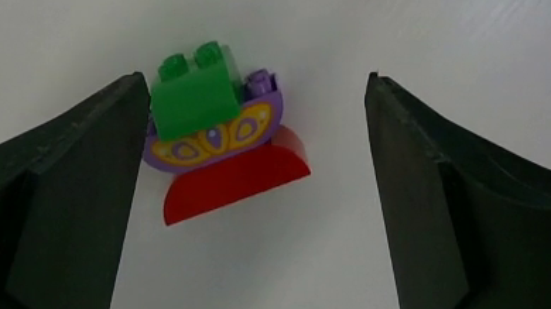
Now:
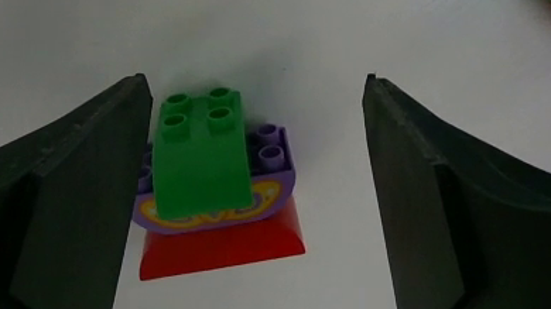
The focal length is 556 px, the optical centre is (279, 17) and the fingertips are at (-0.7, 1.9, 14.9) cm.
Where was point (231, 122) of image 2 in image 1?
[217, 56]
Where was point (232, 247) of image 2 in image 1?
[242, 178]
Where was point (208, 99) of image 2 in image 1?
[199, 48]
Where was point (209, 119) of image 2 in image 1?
[199, 54]
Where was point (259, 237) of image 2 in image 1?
[264, 164]
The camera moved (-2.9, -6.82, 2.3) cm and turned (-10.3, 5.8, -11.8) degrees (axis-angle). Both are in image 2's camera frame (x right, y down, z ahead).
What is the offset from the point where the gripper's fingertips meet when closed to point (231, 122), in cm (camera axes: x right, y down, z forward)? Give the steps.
Same point in image 1: (217, 56)
Lens distortion: small
With the camera's turn undone = (217, 56) rotated by (10.3, -5.8, 11.8) degrees = (162, -64)
Disparity in y = -64 - 122 = -186 px
Pixels from centre = -64 - 17 = -81 px
Depth = (focal length · move down - pixels from centre · move ahead) / disparity = (556 · (-6.82) - (-81) · 2.3) / (-186) = (-3791.92 - (-186.3)) / (-186) = -3605.62 / (-186) = 19.4 cm
Right of the camera = (x - centre x) · depth / focal length = (231 - 279) · 19.4 / 556 = -1.7 cm
Down from the camera = (y - centre y) · depth / focal length = (122 - 17) · 19.4 / 556 = 3.7 cm
Offset = (right, down, depth) - fingertips = (-1.7, 3.7, 19.4) - (-0.7, 1.9, 14.9) = (-1.0, 1.8, 4.5) cm
If I closed now, would that point be between the fingertips? no
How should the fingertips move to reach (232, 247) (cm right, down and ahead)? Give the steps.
Same point in image 1: (242, 178)
Lens distortion: small
With the camera's turn undone = (242, 178) rotated by (10.3, -5.8, 11.8) degrees = (166, 60)
Disparity in y = 60 - 247 = -187 px
Pixels from centre = 60 - 17 = 43 px
Depth = (focal length · move down - pixels from centre · move ahead) / disparity = (556 · (-6.82) - 43 · 2.3) / (-187) = (-3791.92 - 98.9) / (-187) = -3890.82 / (-187) = 20.8 cm
Right of the camera = (x - centre x) · depth / focal length = (232 - 279) · 20.8 / 556 = -1.8 cm
Down from the camera = (y - centre y) · depth / focal length = (247 - 17) · 20.8 / 556 = 8.6 cm
Offset = (right, down, depth) - fingertips = (-1.8, 8.6, 20.8) - (-0.7, 1.9, 14.9) = (-1.1, 6.7, 5.9) cm
If I closed now, would that point be between the fingertips? no
